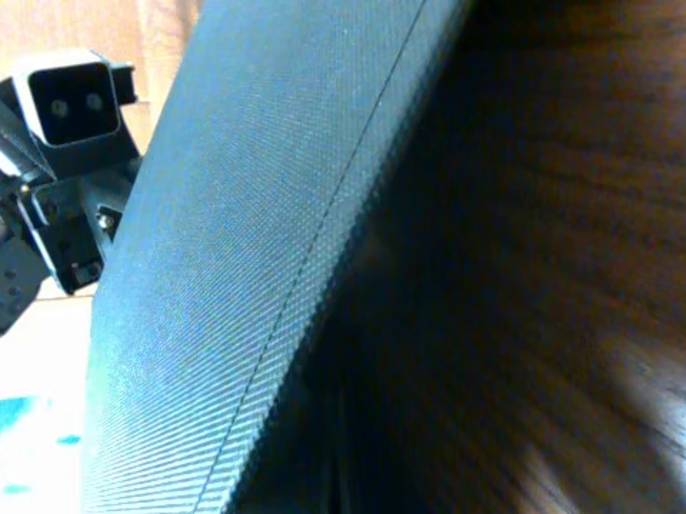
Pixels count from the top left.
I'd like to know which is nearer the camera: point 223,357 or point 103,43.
Point 223,357.
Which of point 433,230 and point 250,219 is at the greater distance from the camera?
Point 433,230.
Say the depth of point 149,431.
0.079 m.
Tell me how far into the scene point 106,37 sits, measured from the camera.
0.775 m.
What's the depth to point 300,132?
0.065 m.
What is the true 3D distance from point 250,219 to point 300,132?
0.015 m.
